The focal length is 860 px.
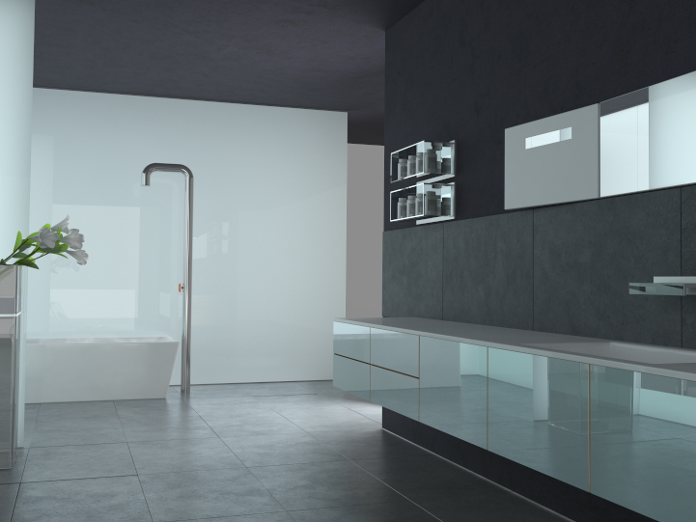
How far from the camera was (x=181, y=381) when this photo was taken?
34.8ft

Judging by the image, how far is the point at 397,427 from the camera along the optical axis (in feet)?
25.3

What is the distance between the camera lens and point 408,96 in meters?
7.56

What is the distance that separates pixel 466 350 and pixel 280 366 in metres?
7.31

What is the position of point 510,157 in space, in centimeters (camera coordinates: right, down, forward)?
(105, -67, 549)

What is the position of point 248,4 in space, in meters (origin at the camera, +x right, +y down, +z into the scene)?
(-0.86, -2.23, 7.45)

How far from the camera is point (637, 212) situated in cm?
438

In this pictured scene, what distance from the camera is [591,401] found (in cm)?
351

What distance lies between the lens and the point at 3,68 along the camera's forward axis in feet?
23.5

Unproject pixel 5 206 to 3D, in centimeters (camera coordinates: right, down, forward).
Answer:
(-280, -45, 714)

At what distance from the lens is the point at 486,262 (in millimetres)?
6034

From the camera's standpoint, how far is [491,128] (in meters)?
6.02

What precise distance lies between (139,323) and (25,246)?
15.6 ft

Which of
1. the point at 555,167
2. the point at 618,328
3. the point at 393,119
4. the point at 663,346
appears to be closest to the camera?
the point at 663,346

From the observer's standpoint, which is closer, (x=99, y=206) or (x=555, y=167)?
(x=555, y=167)

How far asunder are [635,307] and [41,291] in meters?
8.35

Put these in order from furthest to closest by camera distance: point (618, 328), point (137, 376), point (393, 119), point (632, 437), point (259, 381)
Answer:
point (259, 381)
point (137, 376)
point (393, 119)
point (618, 328)
point (632, 437)

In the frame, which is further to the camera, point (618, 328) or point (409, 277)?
point (409, 277)

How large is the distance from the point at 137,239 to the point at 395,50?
4853 mm

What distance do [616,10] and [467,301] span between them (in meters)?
2.46

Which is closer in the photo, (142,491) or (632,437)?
(632,437)

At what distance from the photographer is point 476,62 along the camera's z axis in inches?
247

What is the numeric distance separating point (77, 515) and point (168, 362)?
16.5 feet
